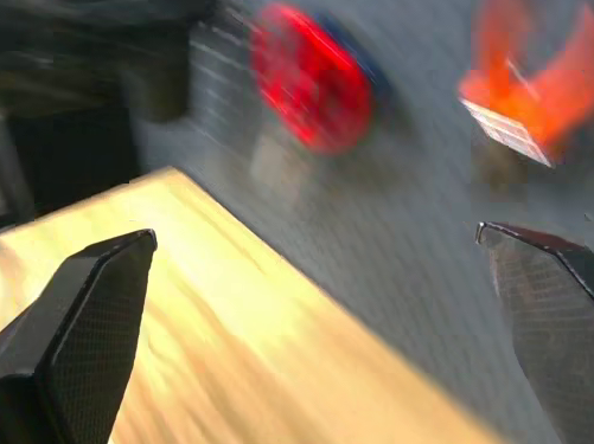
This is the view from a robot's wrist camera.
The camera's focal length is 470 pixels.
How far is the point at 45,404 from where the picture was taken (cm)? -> 6.1
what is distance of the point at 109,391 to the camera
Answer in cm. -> 7.8
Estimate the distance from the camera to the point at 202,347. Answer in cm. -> 41.9
